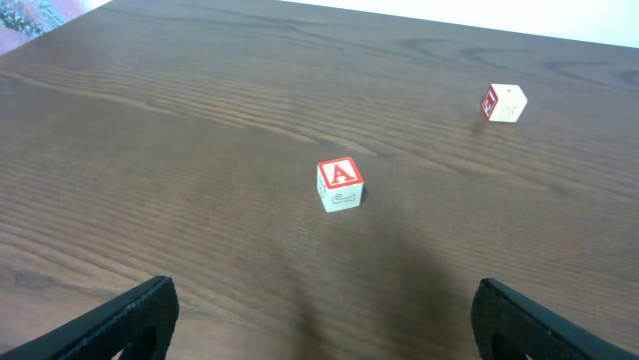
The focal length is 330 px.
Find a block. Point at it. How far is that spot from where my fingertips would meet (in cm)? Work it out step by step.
Where the fingertips would meet: pixel (319, 295), depth: about 9.5 cm
Block: pixel (340, 181), depth: about 25.2 cm
Forward = object depth - fingertip depth = 25.2 - 9.5 = 15.7 cm
Right of the fingertips: about 1.5 cm
Down from the fingertips: about -3.3 cm
Total distance = sqrt(forward^2 + right^2 + down^2) = sqrt(15.7^2 + 1.5^2 + (-3.3)^2) = 16.1 cm
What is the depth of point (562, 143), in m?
0.33
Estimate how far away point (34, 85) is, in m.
0.38
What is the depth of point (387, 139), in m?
0.33
